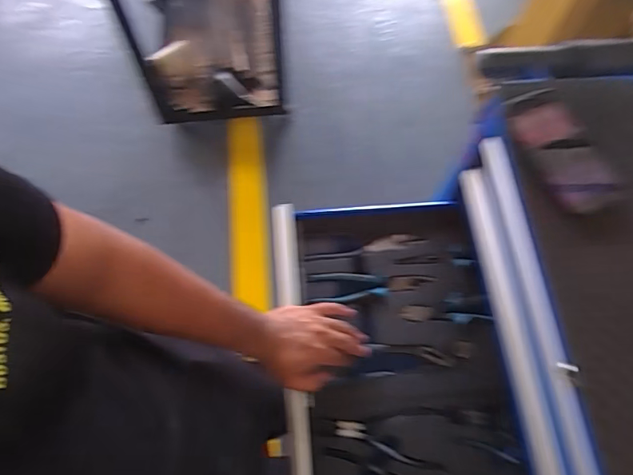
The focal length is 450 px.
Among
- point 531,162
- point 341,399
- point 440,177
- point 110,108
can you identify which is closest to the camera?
point 531,162

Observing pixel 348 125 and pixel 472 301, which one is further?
pixel 348 125

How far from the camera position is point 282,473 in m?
0.578

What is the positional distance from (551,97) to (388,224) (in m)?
0.302

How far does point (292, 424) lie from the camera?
23.78 inches

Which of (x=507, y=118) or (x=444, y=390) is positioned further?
(x=444, y=390)

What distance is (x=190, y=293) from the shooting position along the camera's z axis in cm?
50.2

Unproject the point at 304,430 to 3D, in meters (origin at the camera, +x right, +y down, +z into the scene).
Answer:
(-0.016, 0.261, 0.614)

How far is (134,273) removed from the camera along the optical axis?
460 mm

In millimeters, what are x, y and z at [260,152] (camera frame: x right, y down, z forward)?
(-219, -331, 1767)

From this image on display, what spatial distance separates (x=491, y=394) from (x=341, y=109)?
1329 millimetres

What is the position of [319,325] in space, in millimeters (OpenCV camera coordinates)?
(4, 116, 601)

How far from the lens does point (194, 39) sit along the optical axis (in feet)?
5.765

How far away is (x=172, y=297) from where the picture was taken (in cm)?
48.9

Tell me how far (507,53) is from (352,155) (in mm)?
1107

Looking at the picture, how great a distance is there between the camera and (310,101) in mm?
1751

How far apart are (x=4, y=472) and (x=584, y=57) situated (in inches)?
30.18

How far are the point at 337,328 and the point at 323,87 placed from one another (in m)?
1.368

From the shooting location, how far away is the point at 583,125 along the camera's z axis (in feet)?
1.672

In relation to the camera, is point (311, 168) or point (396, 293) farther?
point (311, 168)

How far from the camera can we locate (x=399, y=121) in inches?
67.96

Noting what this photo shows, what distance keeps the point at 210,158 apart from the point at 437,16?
1.178 metres

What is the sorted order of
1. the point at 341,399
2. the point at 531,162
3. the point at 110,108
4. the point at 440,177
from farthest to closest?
the point at 110,108
the point at 440,177
the point at 341,399
the point at 531,162
